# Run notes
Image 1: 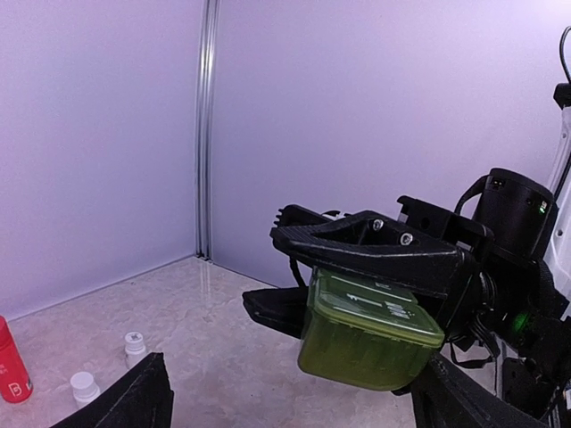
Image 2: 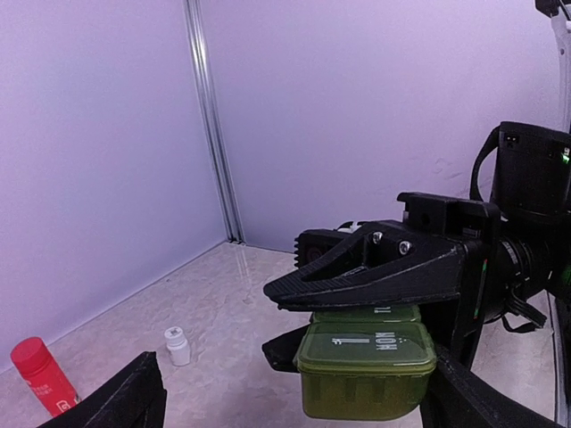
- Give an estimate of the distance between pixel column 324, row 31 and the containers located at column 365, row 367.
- 0.596m.
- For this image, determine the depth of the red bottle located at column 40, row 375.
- 0.251m.
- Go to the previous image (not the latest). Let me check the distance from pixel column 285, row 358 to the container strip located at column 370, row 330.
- 0.390m.
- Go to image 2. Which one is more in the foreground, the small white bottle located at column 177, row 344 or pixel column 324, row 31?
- The small white bottle located at column 177, row 344.
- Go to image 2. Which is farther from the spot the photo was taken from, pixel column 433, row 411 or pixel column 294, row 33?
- Pixel column 294, row 33.
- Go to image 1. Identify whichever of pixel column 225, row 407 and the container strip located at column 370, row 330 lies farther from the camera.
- Pixel column 225, row 407.
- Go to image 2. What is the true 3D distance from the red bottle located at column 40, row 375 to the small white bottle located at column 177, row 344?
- 0.185m.
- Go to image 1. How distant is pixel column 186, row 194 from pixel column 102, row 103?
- 0.323m.
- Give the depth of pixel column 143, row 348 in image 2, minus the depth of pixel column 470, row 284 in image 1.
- 0.281m.
